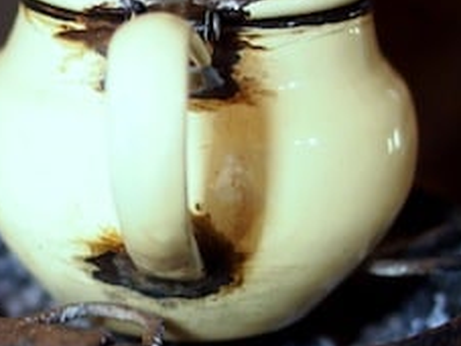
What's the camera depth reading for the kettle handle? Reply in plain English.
657 mm, roughly.
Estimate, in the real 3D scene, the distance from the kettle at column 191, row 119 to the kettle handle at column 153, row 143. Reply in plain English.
Looks like 44 mm.
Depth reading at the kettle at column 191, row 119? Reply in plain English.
Looks like 696 mm.
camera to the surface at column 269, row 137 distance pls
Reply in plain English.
Somewhere near 703 mm.
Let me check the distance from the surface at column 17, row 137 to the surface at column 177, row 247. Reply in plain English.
The distance is about 82 mm.
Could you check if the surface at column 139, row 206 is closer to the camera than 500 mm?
no
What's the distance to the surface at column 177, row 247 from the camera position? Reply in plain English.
682 mm.
